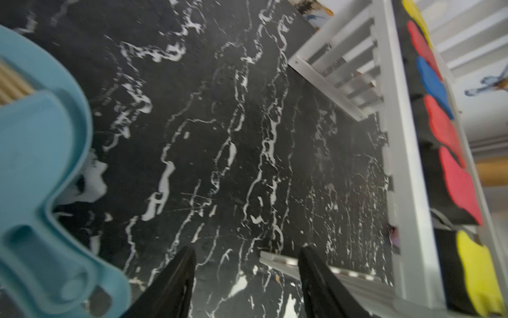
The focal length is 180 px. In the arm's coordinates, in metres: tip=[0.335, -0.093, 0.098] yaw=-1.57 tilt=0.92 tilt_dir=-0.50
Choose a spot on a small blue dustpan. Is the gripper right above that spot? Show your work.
Small blue dustpan: pixel (51, 273)
Where the gripper would land: (198, 238)
Error right in the picture ≈ -0.089 m
Error up in the picture ≈ -0.009 m
Picture right, in the arm's axes = (cos(yaw), sin(yaw)) = (cos(-1.57), sin(-1.57)) = (0.001, -1.000)
Picture up, in the arm's axes = (-sin(yaw), cos(yaw)) = (1.000, 0.001)
Move = error right × picture right + error up × picture up = -0.089 × (0.001, -1.000) + (-0.009) × (1.000, 0.001) = (-0.009, 0.089) m
Goal = tip + move = (0.335, -0.093) + (-0.009, 0.089) = (0.326, -0.004) m
Distance to move = √((-0.009)² + 0.089²) = 0.089 m
Lined up (within 0.02 m)? 0.089 ≥ 0.02, so no
